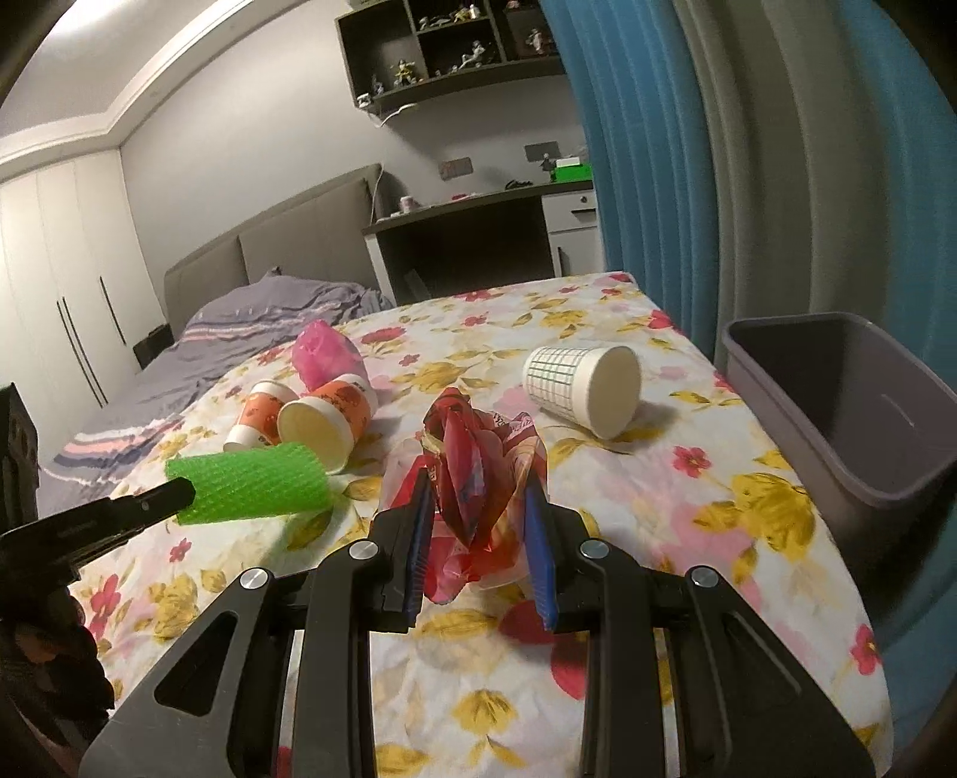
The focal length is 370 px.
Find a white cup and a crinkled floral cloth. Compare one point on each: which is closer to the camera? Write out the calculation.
White cup: at (593, 387), depth ≈ 23.6 cm
Crinkled floral cloth: at (477, 692), depth ≈ 13.0 cm
Comparison: 13.0 < 23.6
Closer to the camera: crinkled floral cloth
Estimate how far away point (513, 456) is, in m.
0.12
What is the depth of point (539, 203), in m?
1.30
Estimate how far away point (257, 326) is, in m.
1.47
